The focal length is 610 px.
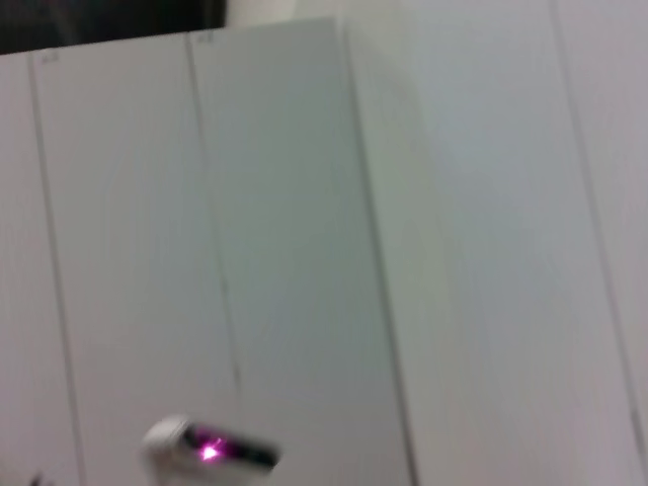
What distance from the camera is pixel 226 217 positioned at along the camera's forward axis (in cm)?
115.2

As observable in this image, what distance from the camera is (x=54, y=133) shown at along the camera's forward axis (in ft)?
3.706

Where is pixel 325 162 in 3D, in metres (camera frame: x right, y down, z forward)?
(-0.010, -0.155, 1.155)

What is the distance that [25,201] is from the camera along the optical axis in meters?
1.129

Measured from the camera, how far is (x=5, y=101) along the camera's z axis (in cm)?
112.9

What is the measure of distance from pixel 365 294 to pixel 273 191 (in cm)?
26.1

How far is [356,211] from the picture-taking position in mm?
1163

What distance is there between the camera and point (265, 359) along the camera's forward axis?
3.827ft

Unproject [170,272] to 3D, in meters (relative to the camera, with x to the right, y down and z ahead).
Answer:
(-0.300, 0.053, 1.149)

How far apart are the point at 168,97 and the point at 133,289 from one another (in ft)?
1.183

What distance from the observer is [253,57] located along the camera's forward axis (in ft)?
3.754

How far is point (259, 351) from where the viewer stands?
3.823ft

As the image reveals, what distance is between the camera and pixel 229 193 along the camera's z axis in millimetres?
1150

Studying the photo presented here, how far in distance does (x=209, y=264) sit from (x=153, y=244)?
0.108 meters

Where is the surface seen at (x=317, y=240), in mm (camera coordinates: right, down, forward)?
(-26, -8, 1162)

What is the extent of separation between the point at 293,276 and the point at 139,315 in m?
0.294

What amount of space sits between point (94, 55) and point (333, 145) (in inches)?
18.35

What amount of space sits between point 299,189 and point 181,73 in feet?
0.994
